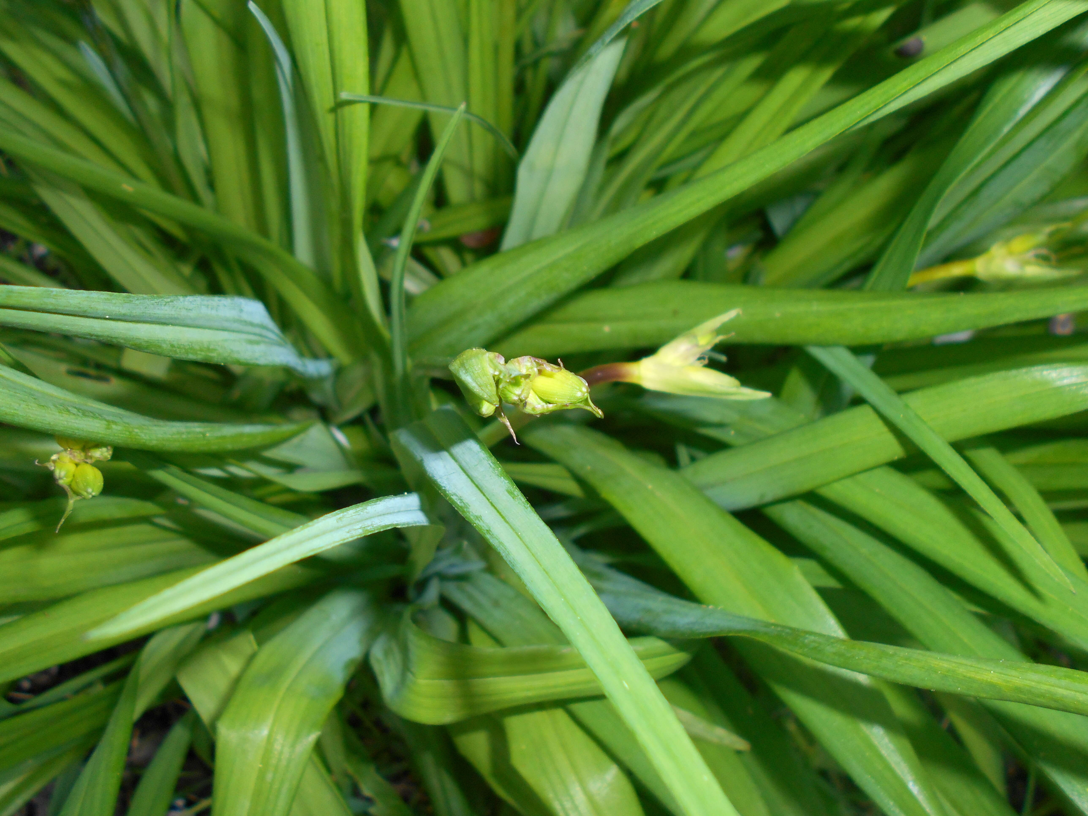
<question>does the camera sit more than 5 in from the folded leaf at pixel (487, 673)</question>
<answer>yes</answer>
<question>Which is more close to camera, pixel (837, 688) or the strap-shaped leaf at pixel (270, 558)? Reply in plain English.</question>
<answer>Going with the strap-shaped leaf at pixel (270, 558).</answer>
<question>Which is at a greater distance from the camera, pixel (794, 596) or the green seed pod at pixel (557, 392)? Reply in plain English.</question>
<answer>Pixel (794, 596) lies farther out.</answer>
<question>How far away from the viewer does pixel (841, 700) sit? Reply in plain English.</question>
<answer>Estimated at 10 in.</answer>
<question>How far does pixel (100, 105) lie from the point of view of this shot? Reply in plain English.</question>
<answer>The depth is 13 in.</answer>
